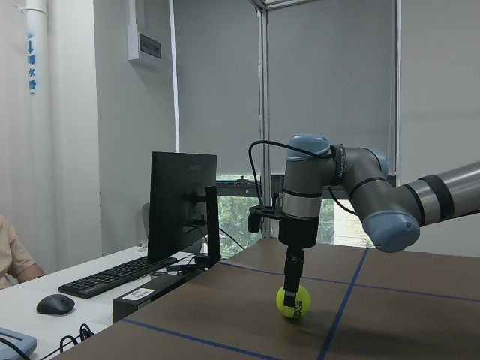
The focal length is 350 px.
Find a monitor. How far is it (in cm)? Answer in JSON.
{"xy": [184, 178], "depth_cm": 113.0}
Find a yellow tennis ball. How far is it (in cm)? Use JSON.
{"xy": [298, 310], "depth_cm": 69.0}
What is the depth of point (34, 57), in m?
2.174
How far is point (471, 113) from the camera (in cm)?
211.7
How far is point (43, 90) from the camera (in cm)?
221.9
